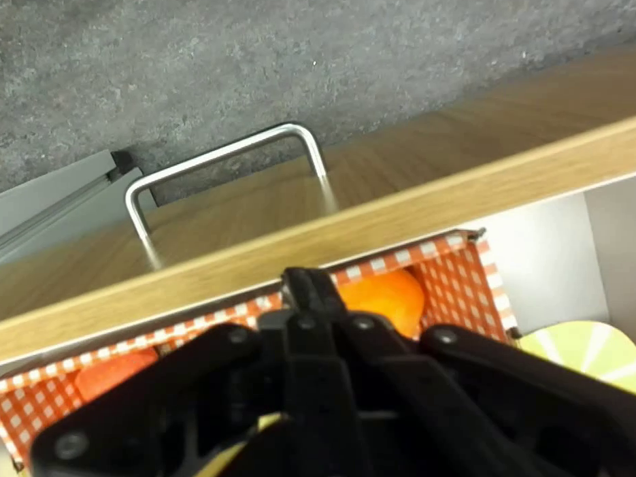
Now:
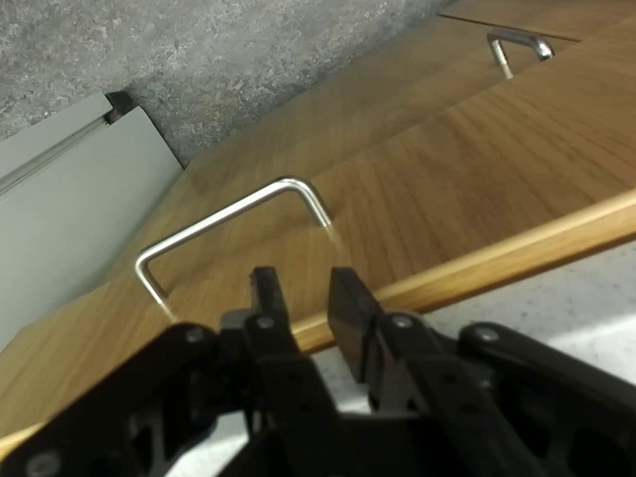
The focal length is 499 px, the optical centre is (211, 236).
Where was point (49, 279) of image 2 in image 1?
hidden
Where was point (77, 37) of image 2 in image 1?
[91, 92]
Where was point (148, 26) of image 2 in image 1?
[161, 97]
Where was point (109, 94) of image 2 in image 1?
[114, 153]
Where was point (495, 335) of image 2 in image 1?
on the gripper
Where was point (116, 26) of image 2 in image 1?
[130, 91]
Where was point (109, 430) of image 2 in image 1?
on the gripper
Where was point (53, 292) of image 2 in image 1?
hidden
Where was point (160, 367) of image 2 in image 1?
on the gripper
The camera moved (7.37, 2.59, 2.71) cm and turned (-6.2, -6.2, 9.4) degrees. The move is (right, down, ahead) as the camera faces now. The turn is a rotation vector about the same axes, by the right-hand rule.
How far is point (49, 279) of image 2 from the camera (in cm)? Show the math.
In image 1: hidden, so can't triangulate
Estimated depth: about 57.4 cm
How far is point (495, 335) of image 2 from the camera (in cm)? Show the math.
In image 1: it moves with the camera, so can't triangulate
Estimated depth: about 11.7 cm
